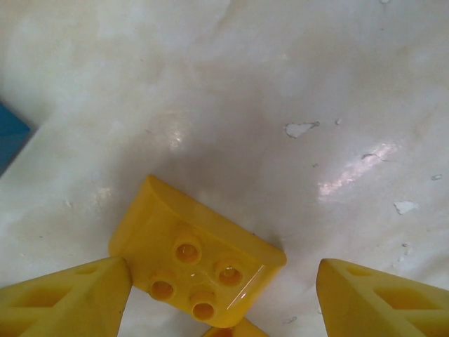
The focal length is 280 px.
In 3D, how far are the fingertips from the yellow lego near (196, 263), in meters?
About 0.009 meters.
